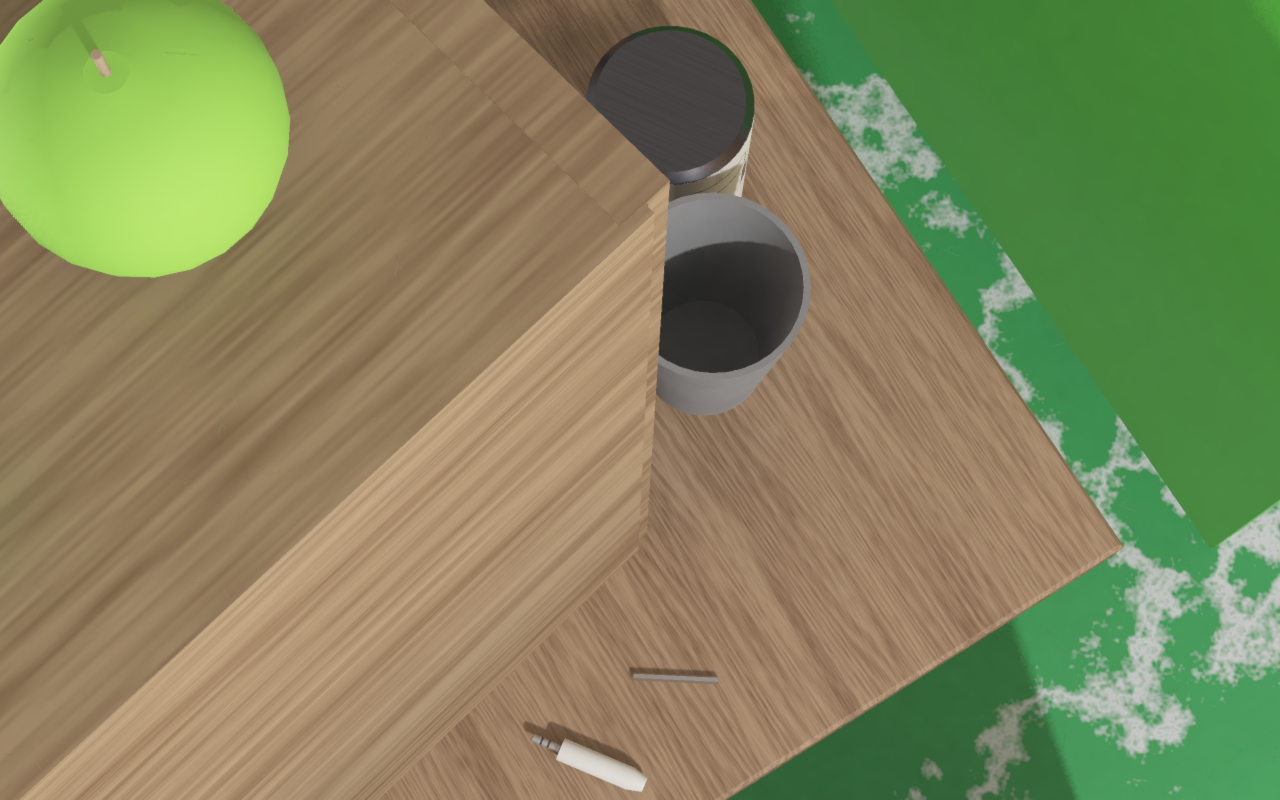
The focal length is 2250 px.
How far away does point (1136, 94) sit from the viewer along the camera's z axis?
141.8cm

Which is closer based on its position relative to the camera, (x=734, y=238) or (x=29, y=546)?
(x=29, y=546)

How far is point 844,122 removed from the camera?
1.835 metres

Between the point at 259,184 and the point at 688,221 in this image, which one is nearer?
the point at 259,184

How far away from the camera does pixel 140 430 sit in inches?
22.24

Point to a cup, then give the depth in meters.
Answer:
[726, 300], 1.060 meters

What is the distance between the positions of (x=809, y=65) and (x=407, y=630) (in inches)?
45.94

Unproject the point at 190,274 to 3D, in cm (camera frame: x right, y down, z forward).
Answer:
(-11.5, -3.2, 57.5)

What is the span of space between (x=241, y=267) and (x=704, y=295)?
0.502m

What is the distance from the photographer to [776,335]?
101.3 centimetres

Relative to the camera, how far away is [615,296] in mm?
618

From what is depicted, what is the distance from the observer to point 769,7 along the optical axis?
1860 mm

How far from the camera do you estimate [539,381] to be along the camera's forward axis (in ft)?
2.053

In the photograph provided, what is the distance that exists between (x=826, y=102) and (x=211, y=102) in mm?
1353

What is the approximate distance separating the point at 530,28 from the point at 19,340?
568mm

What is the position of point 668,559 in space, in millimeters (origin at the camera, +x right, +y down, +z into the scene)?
(13, 74, 1038)

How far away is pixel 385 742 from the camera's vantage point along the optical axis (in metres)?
0.902

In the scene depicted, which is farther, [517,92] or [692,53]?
[692,53]
